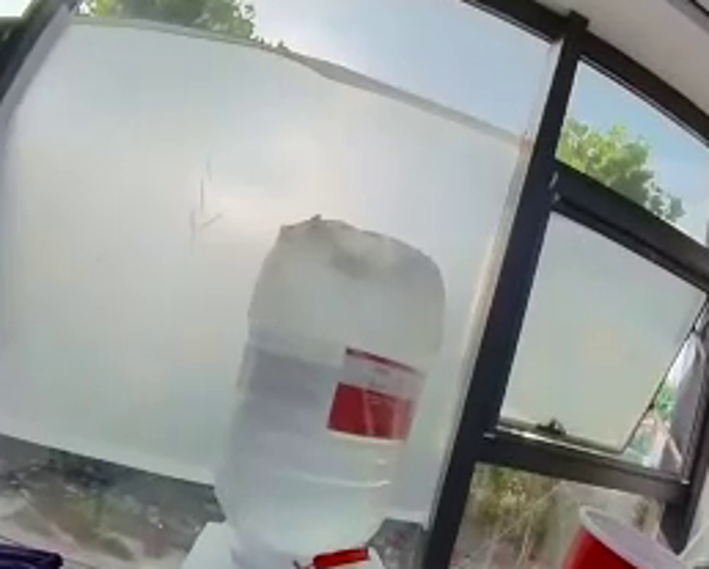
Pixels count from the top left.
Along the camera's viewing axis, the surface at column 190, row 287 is 1178 mm out.
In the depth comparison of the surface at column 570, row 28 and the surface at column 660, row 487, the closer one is the surface at column 660, row 487.
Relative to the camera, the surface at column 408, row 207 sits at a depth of 1241 mm.
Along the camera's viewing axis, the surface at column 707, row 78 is 1262 mm out.
